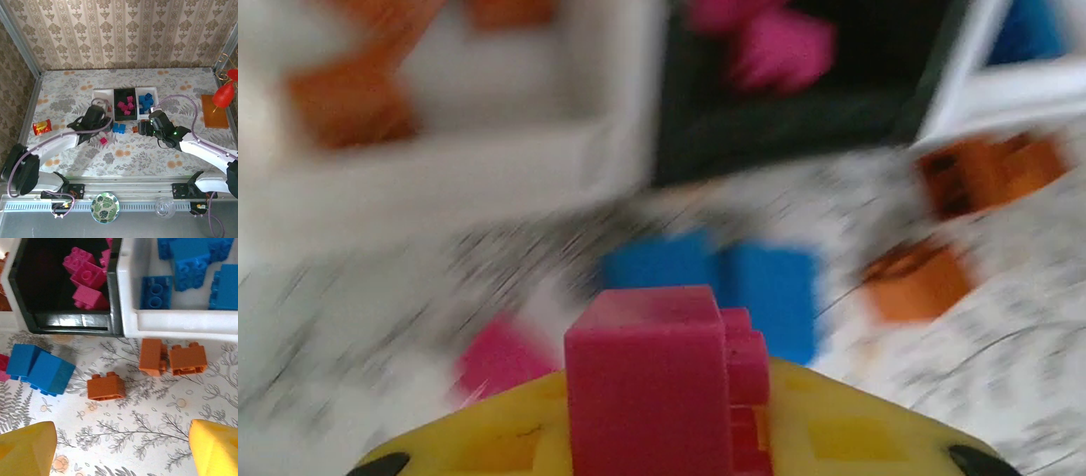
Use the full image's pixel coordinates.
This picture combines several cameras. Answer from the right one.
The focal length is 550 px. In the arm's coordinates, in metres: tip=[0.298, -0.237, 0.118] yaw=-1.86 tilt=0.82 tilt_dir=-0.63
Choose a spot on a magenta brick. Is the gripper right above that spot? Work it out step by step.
Magenta brick: at (649, 383)
Spot straight below the gripper: (577, 378)
Offset right in the image ~ -0.014 m, after correcting for the viewing angle (in raw pixels, the point is right of the landing spot)
Offset up in the image ~ 0.002 m
Image right, in the arm's axes = (cos(yaw), sin(yaw)) = (cos(-1.86), sin(-1.86)) = (-0.285, -0.958)
Image up, in the arm's axes = (-sin(yaw), cos(yaw)) = (0.958, -0.285)
Move = offset right * image right + offset up * image up = -0.014 * (-0.285, -0.958) + 0.002 * (0.958, -0.285) = (0.006, 0.013) m
Goal = tip + move = (0.298, -0.237) + (0.006, 0.013) = (0.304, -0.224) m
Length of the move = sqrt(0.006**2 + 0.013**2) = 0.014 m
Lined up (within 0.02 m)? 0.014 < 0.02, so yes
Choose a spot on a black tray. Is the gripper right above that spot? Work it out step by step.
Black tray: at (773, 126)
Spot straight below the gripper: (577, 378)
Offset right in the image ~ 0.057 m
Offset up in the image ~ 0.082 m
Image right, in the arm's axes = (cos(yaw), sin(yaw)) = (cos(-1.86), sin(-1.86)) = (-0.285, -0.958)
Image up, in the arm's axes = (-sin(yaw), cos(yaw)) = (0.958, -0.285)
Move = offset right * image right + offset up * image up = 0.057 * (-0.285, -0.958) + 0.082 * (0.958, -0.285) = (0.062, -0.078) m
Goal = tip + move = (0.298, -0.237) + (0.062, -0.078) = (0.360, -0.315) m
Length of the move = sqrt(0.062**2 + (-0.078)**2) = 0.100 m
Lined up (within 0.02 m)? 0.100 >= 0.02, so no
